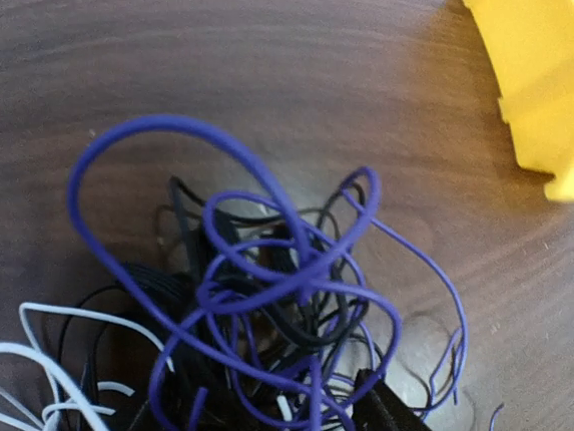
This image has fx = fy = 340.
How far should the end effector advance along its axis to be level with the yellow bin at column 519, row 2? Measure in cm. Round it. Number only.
11
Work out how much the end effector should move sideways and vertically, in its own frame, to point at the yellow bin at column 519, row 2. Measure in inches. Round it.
6 right and 6 up
